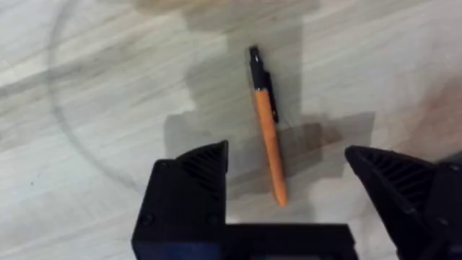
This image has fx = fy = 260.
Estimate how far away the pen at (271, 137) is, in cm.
23.3
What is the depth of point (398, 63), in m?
0.222
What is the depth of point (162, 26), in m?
0.201
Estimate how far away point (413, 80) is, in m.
0.228
